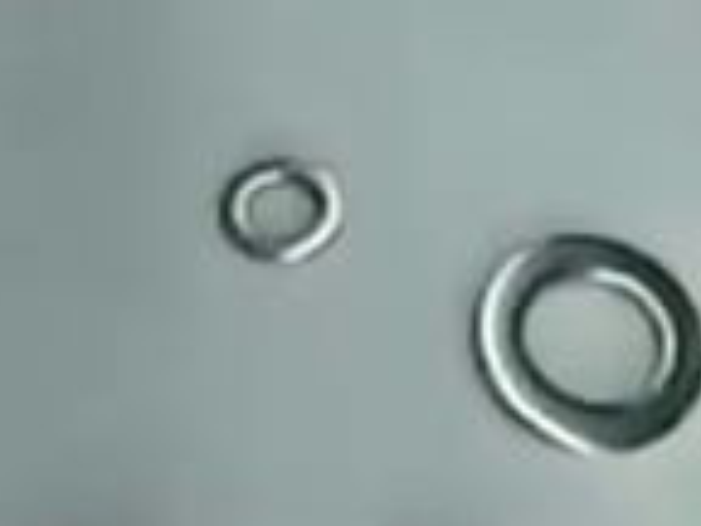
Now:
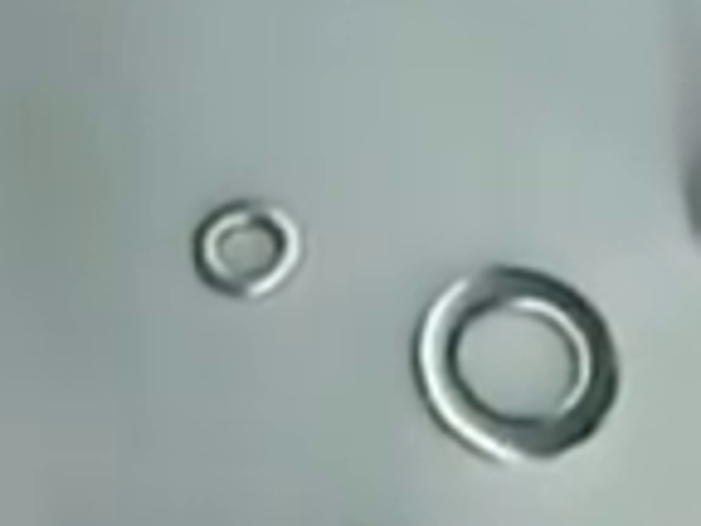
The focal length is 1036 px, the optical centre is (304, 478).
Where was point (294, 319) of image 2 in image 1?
[334, 288]
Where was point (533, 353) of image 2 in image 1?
[609, 330]
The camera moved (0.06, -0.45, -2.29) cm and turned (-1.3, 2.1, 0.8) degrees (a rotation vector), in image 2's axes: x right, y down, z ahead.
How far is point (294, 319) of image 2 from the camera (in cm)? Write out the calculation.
Match in image 1: (334, 288)
Lens distortion: small
Without the rotation = (334, 288) rotated by (1.3, -2.1, -0.8) degrees = (293, 264)
Parallax in y = 264 - 319 = -55 px
Pixels from centre = 264 - 478 = -214 px
Depth = (focal length · move down - pixels from centre · move ahead) / parallax = (1036 · (-0.45) - (-214) · (-2.29)) / (-55) = (-466.2 - 490.06) / (-55) = -956.26 / (-55) = 17.4 cm
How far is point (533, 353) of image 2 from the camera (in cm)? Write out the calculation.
Match in image 1: (609, 330)
Lens distortion: too large to triangulate
Estimated depth ≈ 17.3 cm
